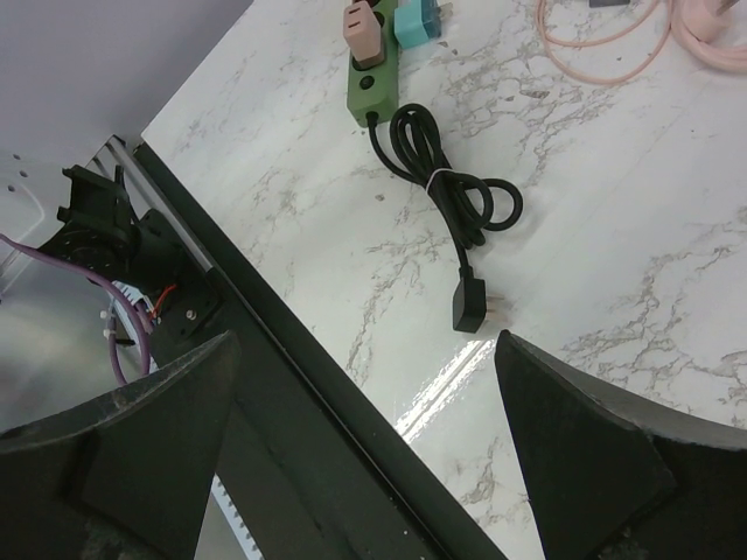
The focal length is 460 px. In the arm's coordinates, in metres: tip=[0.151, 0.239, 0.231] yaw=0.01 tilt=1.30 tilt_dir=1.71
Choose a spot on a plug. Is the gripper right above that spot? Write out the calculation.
Plug: pixel (416, 18)
Going straight down, the gripper lands at: (496, 416)
Error right in the image ≈ -0.029 m
Error up in the image ≈ 0.393 m
Image right, in the arm's axes = (cos(yaw), sin(yaw)) = (cos(0.01), sin(0.01)) = (1.000, 0.010)
Image up, in the arm's axes = (-sin(yaw), cos(yaw)) = (-0.010, 1.000)
Move = error right * image right + error up * image up = -0.029 * (1.000, 0.010) + 0.393 * (-0.010, 1.000) = (-0.033, 0.393) m
Goal = tip + move = (0.151, 0.239) + (-0.033, 0.393) = (0.118, 0.632) m
Distance to move = sqrt((-0.033)^2 + 0.393^2) = 0.394 m
Lined up (within 0.02 m)? 0.394 >= 0.02, so no
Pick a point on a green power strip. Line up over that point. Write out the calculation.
Green power strip: pixel (375, 86)
Going straight down, the gripper lands at: (496, 416)
Error right in the image ≈ -0.077 m
Error up in the image ≈ 0.321 m
Image right, in the arm's axes = (cos(yaw), sin(yaw)) = (cos(0.01), sin(0.01)) = (1.000, 0.010)
Image up, in the arm's axes = (-sin(yaw), cos(yaw)) = (-0.010, 1.000)
Move = error right * image right + error up * image up = -0.077 * (1.000, 0.010) + 0.321 * (-0.010, 1.000) = (-0.080, 0.320) m
Goal = tip + move = (0.151, 0.239) + (-0.080, 0.320) = (0.071, 0.559) m
Distance to move = sqrt((-0.080)^2 + 0.320^2) = 0.330 m
Lined up before moving (within 0.02 m)? 0.330 >= 0.02, so no
